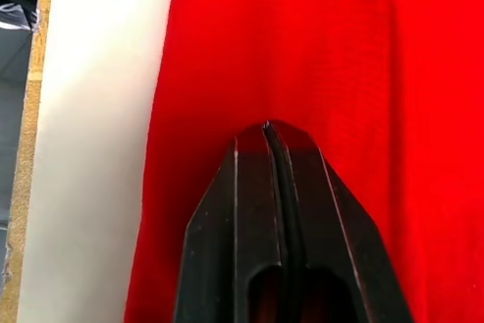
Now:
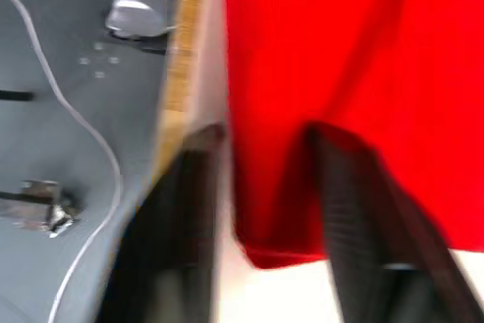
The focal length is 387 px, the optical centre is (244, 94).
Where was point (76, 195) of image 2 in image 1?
out of view
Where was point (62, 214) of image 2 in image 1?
out of view
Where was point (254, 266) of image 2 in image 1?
out of view
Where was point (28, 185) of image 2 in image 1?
out of view
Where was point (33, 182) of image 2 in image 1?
out of view
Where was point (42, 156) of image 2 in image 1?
out of view
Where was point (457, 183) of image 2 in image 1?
out of view
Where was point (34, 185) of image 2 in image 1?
out of view
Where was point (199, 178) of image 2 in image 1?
on the gripper
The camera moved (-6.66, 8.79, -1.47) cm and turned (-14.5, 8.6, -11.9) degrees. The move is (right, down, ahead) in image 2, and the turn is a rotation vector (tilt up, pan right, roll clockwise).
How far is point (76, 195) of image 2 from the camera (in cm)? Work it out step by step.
Match in image 1: out of view, so can't triangulate
Estimated depth ≈ 81.1 cm
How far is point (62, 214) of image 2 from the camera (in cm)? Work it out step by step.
Match in image 1: out of view, so can't triangulate
Estimated depth ≈ 72.8 cm
